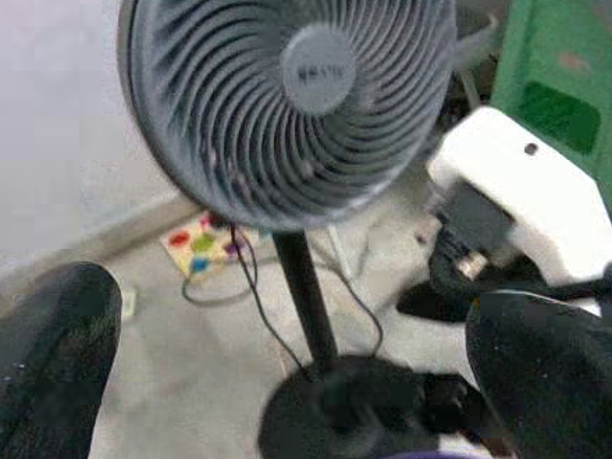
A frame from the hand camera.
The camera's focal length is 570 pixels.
- what is distance of the surface at (534, 52) to the camera
- 99.6 cm.
- What depth does the camera see the surface at (513, 359) at?
- 9.1 cm.
- i need the depth for the surface at (280, 124)
- 43.3 cm.
- The surface at (259, 223) is how far from the camera?
- 45.3 cm.
